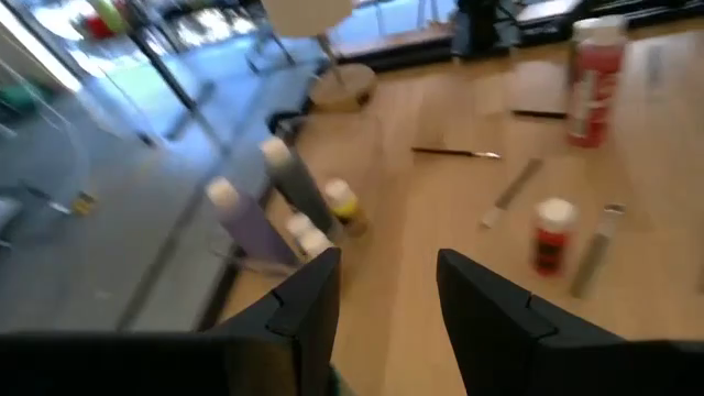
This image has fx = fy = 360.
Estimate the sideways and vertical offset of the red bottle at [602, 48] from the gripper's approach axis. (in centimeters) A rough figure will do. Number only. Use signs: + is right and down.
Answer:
27, -8
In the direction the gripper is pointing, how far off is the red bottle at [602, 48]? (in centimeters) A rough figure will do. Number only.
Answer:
34
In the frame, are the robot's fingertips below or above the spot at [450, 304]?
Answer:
above
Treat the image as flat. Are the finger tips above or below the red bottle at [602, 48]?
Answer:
below
